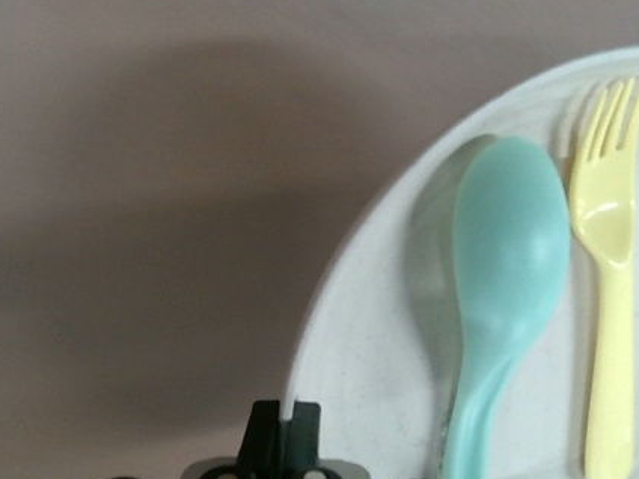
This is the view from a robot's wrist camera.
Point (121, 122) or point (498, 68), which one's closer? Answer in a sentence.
Weighing point (498, 68) against point (121, 122) for camera distance, the nearer is point (121, 122).
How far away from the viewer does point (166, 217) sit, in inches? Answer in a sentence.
The camera sees point (166, 217) at a depth of 10 inches.
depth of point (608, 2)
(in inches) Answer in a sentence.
Looking through the camera, point (608, 2) is about 12 inches away.
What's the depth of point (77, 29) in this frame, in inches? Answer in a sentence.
Point (77, 29) is at a depth of 9 inches.
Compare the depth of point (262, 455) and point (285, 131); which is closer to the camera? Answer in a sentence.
Of point (262, 455) and point (285, 131), the camera is closer to point (262, 455).
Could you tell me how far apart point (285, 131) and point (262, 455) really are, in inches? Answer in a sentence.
The direct distance between point (285, 131) and point (262, 455) works out to 7 inches.
